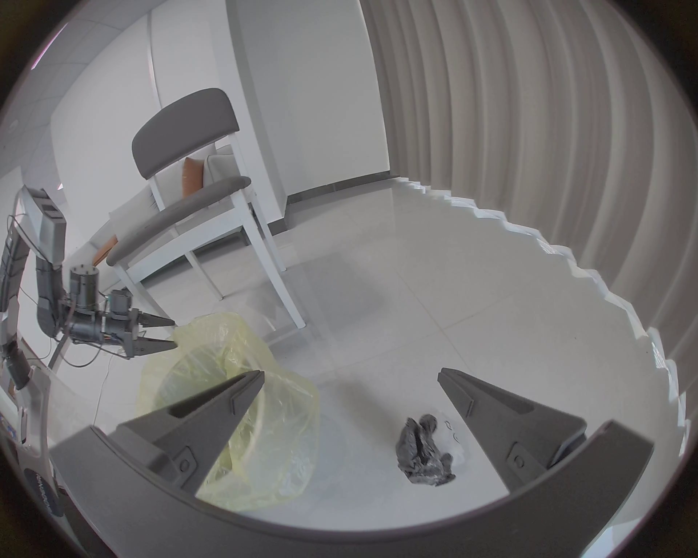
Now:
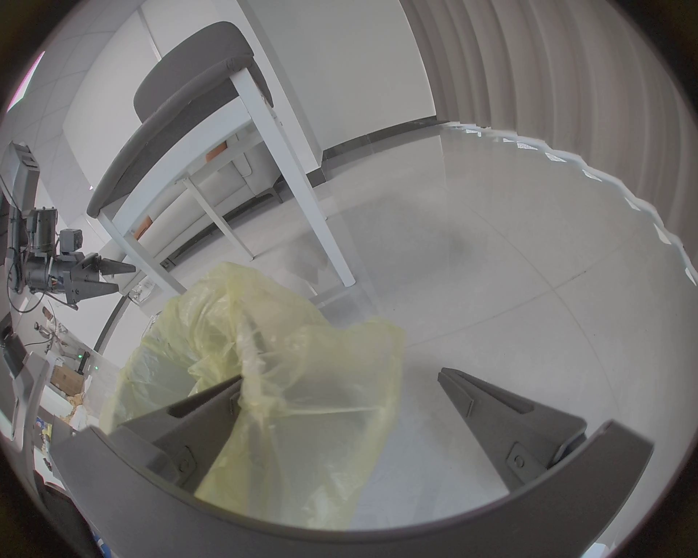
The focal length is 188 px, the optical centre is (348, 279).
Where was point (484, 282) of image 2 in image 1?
[392, 326]
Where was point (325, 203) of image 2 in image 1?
[285, 252]
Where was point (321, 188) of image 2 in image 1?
[283, 236]
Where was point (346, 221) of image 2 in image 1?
[302, 273]
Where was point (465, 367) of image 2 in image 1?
[373, 381]
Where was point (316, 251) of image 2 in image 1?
[277, 297]
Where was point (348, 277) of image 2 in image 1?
[300, 321]
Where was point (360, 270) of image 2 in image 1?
[310, 316]
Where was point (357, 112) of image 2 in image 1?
[322, 164]
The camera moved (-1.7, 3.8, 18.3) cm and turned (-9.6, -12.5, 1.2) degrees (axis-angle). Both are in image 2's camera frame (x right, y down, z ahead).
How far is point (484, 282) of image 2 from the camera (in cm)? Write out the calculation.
Match in image 1: (392, 326)
Lens distortion: too large to triangulate
Depth by eye ≈ 30.1 cm
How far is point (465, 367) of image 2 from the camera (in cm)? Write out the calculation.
Match in image 1: (373, 381)
Lens distortion: too large to triangulate
Depth by eye ≈ 23.1 cm
